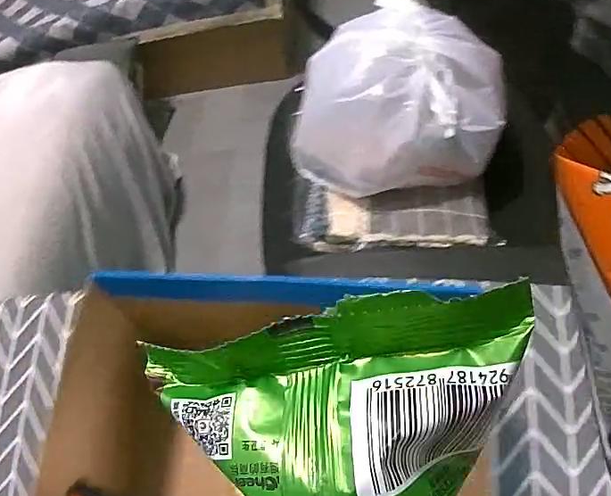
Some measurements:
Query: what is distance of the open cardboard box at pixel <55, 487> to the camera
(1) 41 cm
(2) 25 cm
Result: 2
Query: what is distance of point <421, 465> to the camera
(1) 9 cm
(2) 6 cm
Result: 1
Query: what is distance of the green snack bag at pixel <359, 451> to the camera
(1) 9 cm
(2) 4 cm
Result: 1
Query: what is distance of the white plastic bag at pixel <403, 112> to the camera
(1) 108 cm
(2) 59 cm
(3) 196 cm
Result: 2
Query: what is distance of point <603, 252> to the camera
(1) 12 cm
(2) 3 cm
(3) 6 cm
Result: 1
